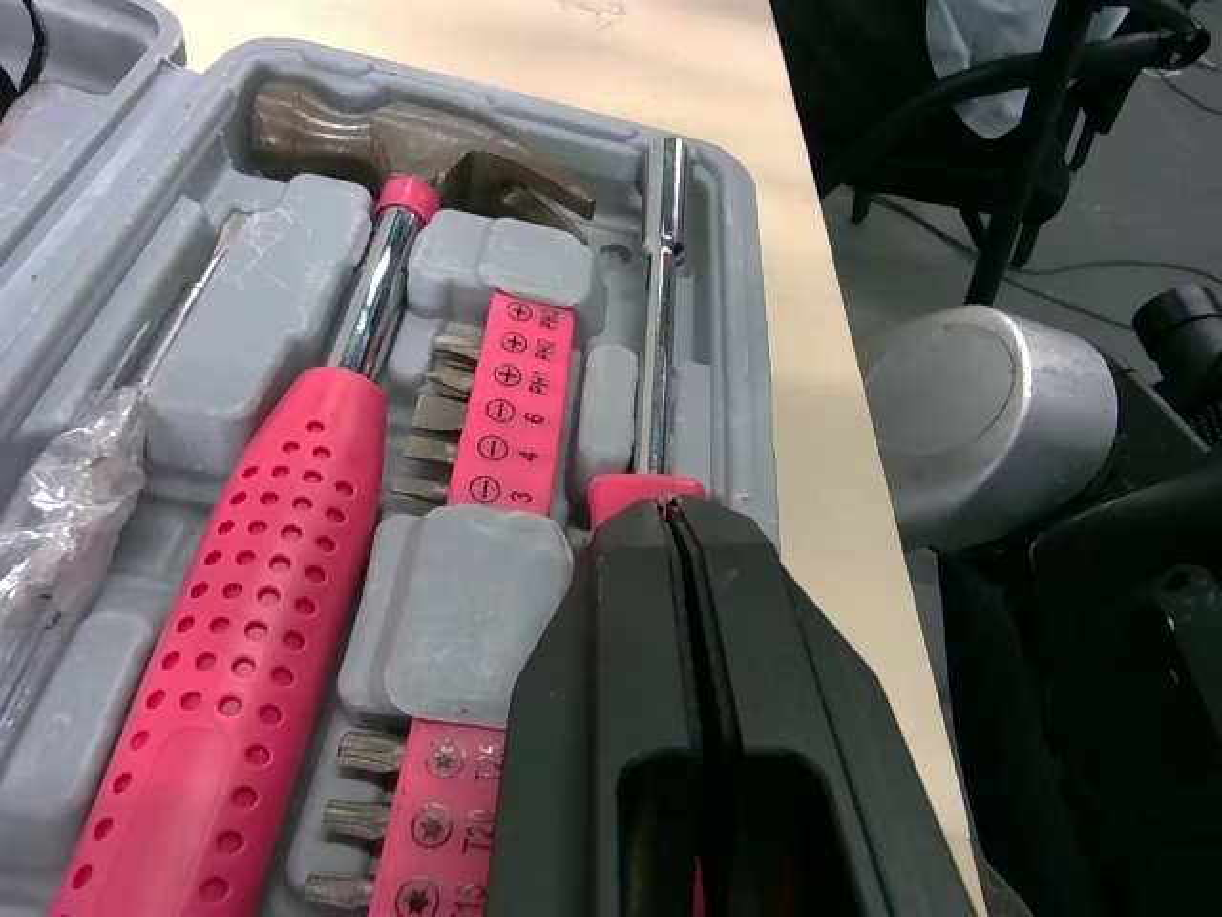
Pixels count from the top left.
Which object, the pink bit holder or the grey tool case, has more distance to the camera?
The grey tool case.
